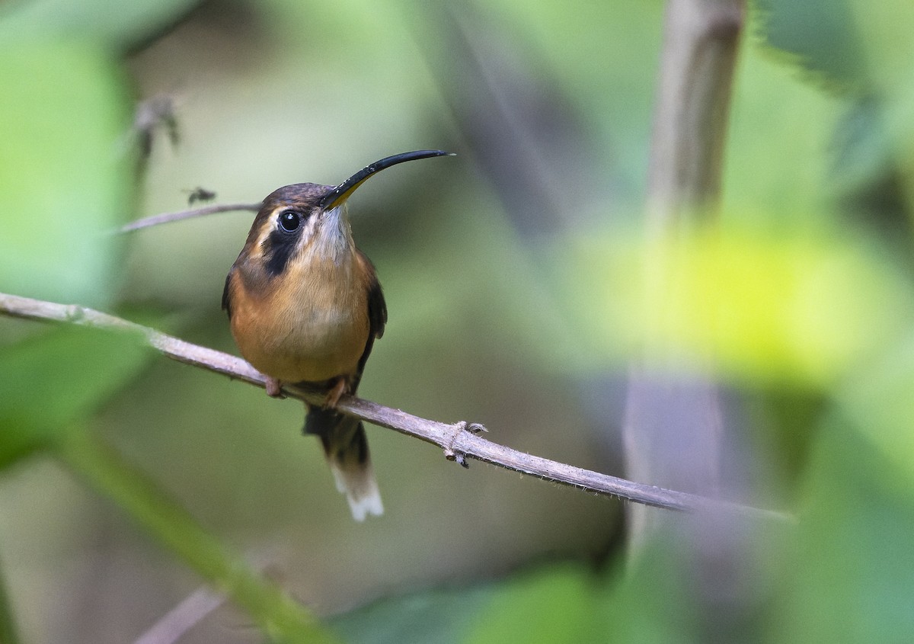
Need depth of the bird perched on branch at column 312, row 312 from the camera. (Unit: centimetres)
About 26.6 cm.

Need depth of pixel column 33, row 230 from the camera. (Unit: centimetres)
About 19.3 cm.

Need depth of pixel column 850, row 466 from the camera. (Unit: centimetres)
About 14.0 cm.

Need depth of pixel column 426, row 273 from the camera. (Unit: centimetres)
About 35.5 cm.

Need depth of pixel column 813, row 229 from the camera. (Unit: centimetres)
About 22.3 cm.

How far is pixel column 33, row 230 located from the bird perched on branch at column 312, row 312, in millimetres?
~80 mm

